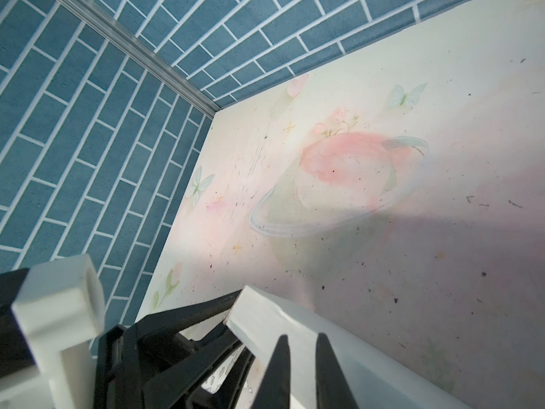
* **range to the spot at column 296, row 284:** 28.8 centimetres
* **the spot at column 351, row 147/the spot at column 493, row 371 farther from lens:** the spot at column 351, row 147
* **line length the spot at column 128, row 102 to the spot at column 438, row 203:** 68.1 centimetres
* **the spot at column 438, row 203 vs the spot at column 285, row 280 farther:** the spot at column 285, row 280
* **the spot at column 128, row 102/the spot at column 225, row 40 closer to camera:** the spot at column 225, row 40
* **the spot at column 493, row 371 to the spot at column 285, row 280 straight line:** 21.3 centimetres
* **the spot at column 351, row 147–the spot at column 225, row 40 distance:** 37.4 centimetres
